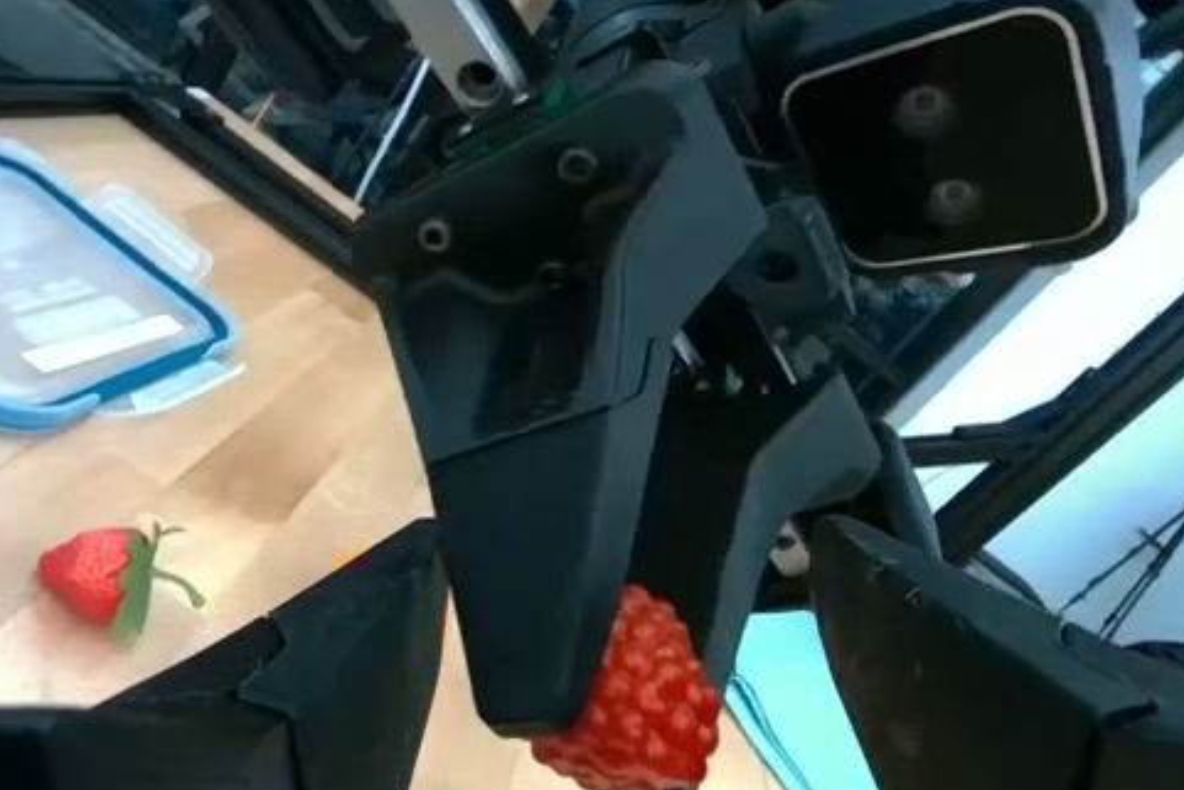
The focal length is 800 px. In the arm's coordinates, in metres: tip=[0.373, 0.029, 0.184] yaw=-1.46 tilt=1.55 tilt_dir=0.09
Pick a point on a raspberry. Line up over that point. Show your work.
Raspberry: pixel (633, 700)
Spot straight below the gripper: below the image
Error right in the image ≈ 0.002 m
Error up in the image ≈ -0.026 m, ignoring height (the point only appears above the landing spot because of the viewpoint)
Image right, in the arm's axes = (cos(yaw), sin(yaw)) = (cos(-1.46), sin(-1.46)) = (0.111, -0.994)
Image up, in the arm's axes = (-sin(yaw), cos(yaw)) = (0.994, 0.111)
Move = error right × image right + error up × image up = 0.002 × (0.111, -0.994) + (-0.026) × (0.994, 0.111) = (-0.026, -0.005) m
Target = tip + move = (0.373, 0.029) + (-0.026, -0.005) = (0.347, 0.024) m
Length of the move = √((-0.026)² + (-0.005)²) = 0.026 m
Lined up before moving (within 0.02 m)? 0.026 ≥ 0.02, so no
